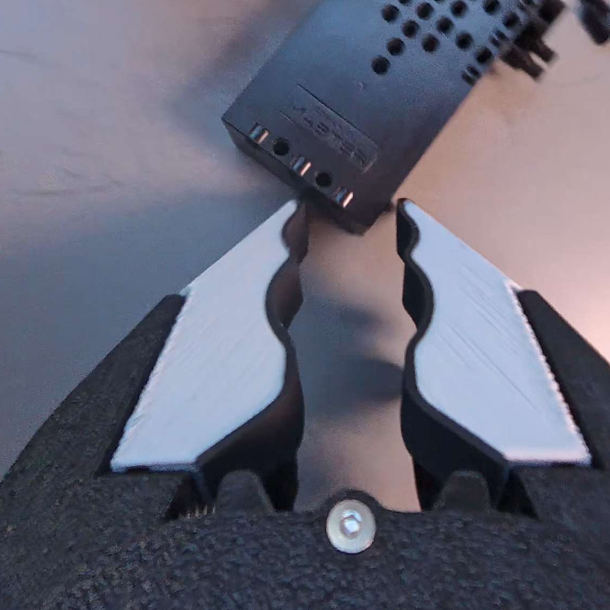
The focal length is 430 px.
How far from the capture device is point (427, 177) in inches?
5.93

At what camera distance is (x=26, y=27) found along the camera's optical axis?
0.152 metres

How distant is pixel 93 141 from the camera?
154 mm

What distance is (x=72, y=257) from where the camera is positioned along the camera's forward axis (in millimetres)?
156

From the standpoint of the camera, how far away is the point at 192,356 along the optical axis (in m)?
0.084

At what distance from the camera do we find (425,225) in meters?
0.114

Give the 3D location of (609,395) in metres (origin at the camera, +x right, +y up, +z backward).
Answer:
(0.051, -0.015, -0.069)

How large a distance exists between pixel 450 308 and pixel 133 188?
118 mm

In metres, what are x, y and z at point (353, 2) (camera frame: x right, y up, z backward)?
(0.016, 0.097, -0.124)

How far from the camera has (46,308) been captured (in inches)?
6.18

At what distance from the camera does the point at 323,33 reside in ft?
0.411

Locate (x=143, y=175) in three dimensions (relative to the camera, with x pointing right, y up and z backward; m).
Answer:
(-0.055, 0.047, -0.154)

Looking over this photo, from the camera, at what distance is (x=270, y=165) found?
0.142 metres
